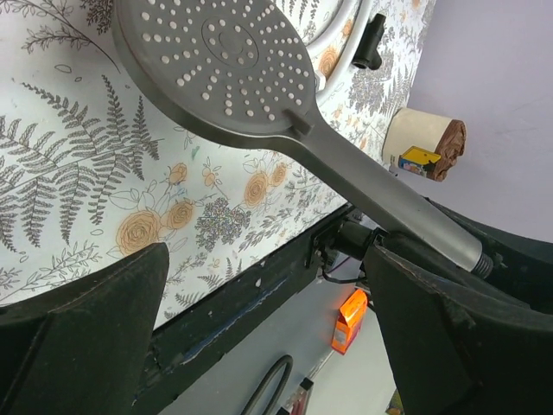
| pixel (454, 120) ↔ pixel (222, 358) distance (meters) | 0.572 |
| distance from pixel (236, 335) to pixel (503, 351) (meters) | 0.444 |
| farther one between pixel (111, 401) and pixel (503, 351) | pixel (111, 401) |
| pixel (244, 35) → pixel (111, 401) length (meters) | 0.168 |
